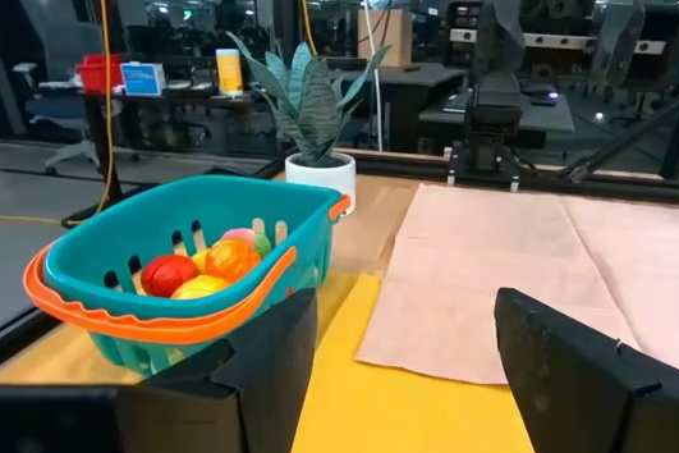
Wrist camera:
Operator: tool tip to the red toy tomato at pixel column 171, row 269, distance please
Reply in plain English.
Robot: Around 11.2 inches, I'd say.
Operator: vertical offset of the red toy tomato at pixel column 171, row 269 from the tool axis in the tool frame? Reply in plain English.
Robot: It's 3.4 inches down.
